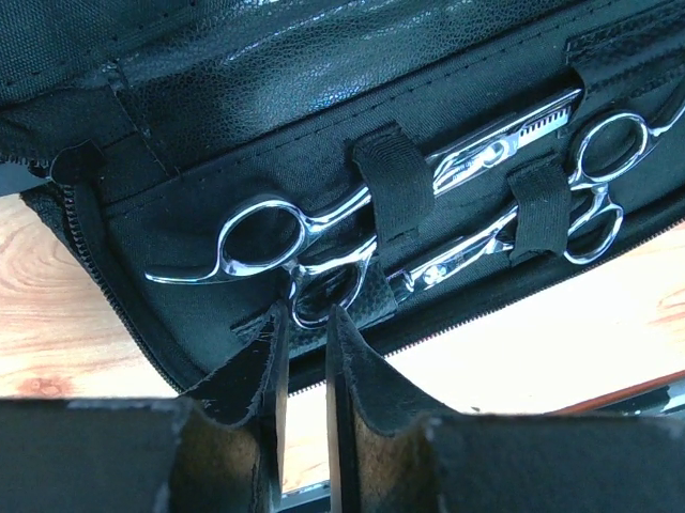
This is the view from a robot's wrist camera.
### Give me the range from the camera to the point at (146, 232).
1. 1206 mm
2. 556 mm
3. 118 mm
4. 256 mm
3

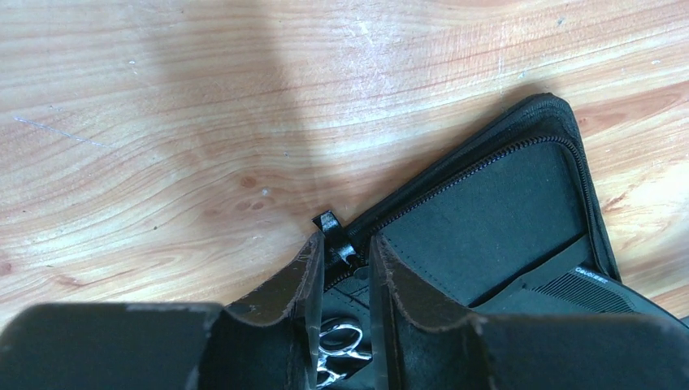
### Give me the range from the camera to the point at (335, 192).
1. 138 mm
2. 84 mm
1

